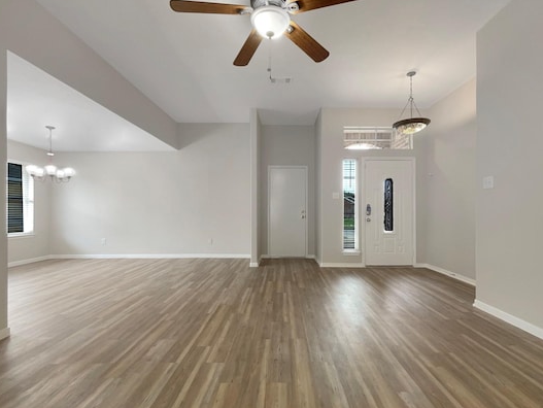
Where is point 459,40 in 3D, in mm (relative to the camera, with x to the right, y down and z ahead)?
(2298, -1982, 3047)

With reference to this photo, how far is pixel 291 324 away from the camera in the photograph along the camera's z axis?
7.91ft

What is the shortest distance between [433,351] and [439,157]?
3.87m

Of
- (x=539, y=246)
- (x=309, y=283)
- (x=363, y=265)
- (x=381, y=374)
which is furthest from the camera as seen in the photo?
(x=363, y=265)

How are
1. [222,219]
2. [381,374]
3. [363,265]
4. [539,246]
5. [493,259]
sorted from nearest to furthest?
[381,374]
[539,246]
[493,259]
[363,265]
[222,219]

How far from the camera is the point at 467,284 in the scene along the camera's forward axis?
3.64 metres

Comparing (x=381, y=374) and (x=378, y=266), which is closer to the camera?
(x=381, y=374)

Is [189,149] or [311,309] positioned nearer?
[311,309]

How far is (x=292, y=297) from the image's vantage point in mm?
3210

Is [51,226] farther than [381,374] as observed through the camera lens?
Yes

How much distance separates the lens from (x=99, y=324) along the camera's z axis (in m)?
2.54

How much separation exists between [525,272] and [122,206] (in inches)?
290

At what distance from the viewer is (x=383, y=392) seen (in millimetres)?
1445

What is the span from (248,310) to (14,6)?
11.9ft

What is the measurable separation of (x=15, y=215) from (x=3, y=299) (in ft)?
16.1

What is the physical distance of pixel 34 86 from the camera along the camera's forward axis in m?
3.08

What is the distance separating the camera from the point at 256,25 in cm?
219

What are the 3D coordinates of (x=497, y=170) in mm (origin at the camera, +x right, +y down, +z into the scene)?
(2371, -344, 2544)

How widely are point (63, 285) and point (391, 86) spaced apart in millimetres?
6088

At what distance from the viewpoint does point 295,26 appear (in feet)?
7.30

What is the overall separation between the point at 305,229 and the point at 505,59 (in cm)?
437

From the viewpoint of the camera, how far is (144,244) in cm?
635

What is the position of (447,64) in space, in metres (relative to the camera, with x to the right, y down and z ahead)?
(2.52, -1.97, 3.55)
